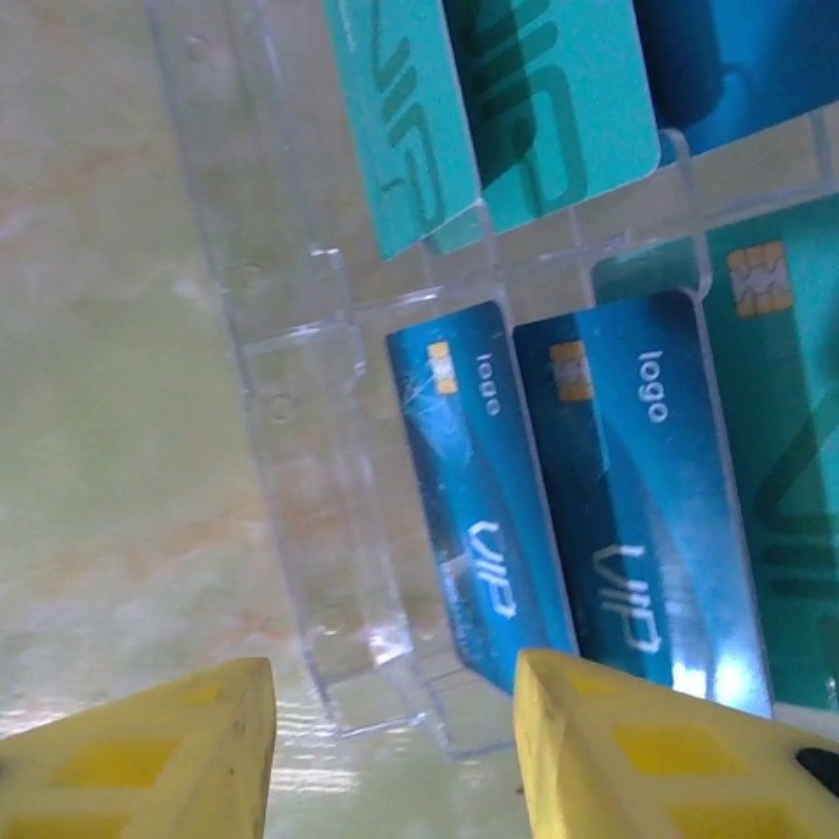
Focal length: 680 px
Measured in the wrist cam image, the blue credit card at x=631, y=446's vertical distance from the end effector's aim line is 18 millimetres up.
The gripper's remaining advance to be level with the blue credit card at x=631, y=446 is 37 millimetres.
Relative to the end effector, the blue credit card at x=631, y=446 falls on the right.
